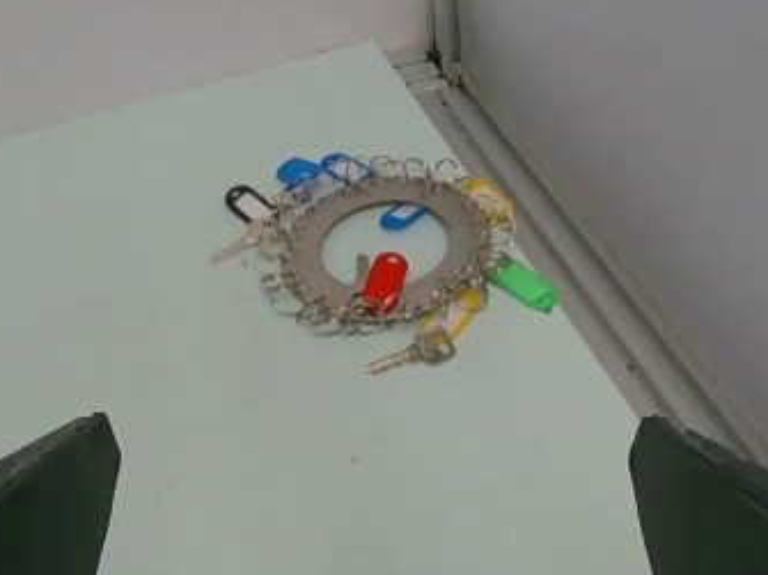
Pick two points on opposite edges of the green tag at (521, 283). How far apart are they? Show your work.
Real span ~ 4.3 cm
Opposite edges: (499, 268), (556, 306)
Apparent span = sqrt((556 - 499)**2 + (306 - 268)**2) = 69 px
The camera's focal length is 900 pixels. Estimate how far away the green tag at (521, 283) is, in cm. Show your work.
Distance = focal length * real span / apparent span = 900 * 4.3 / 69 = 56.1 cm
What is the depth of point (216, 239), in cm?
60.3
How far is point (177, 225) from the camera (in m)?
0.62
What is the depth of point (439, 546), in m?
0.44
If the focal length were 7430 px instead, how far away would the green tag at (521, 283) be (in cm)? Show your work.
Distance = focal length * real span / apparent span = 7430 * 4.3 / 69 = 463.0 cm
